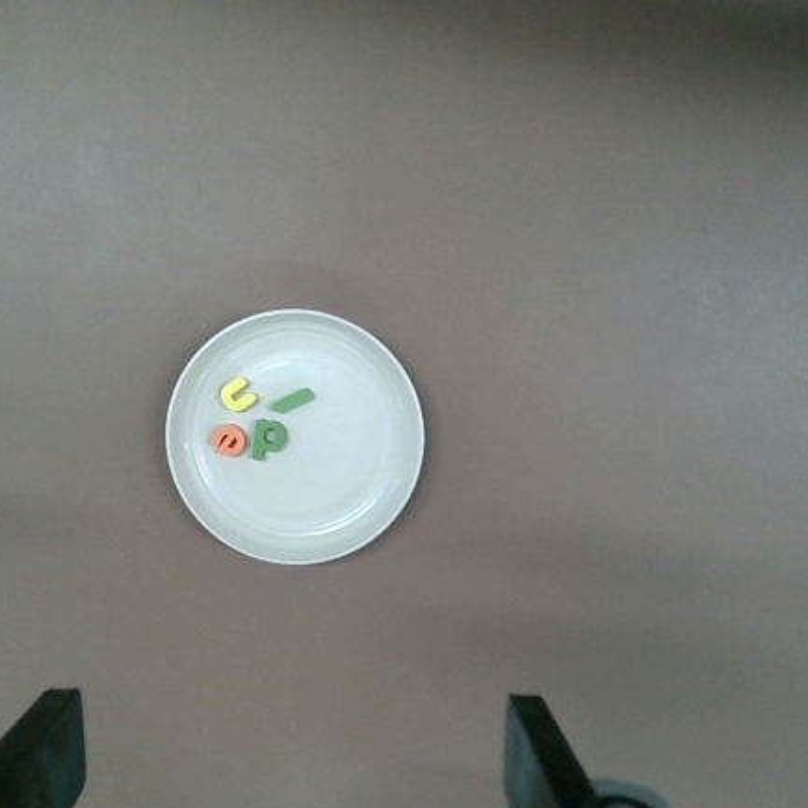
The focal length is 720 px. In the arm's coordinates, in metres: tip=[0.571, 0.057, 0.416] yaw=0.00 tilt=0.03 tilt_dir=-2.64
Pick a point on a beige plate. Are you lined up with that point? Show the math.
Beige plate: at (344, 483)
Going straight down, the gripper lands at: (341, 456)
Error right in the image: about 0.003 m
Error up in the image: about -0.022 m
Image right, in the arm's axes = (cos(yaw), sin(yaw)) = (cos(0.00), sin(0.00)) = (1.000, 0.000)
Image up, in the arm's axes = (-sin(yaw), cos(yaw)) = (0.000, 1.000)
Move = error right * image right + error up * image up = 0.003 * (1.000, 0.000) + (-0.022) * (0.000, 1.000) = (0.003, -0.022) m
Goal = tip + move = (0.571, 0.057) + (0.003, -0.022) = (0.574, 0.035) m
Distance to move = sqrt(0.003^2 + (-0.022)^2) = 0.022 m
Lined up (within 0.02 m)? 0.022 >= 0.02, so no
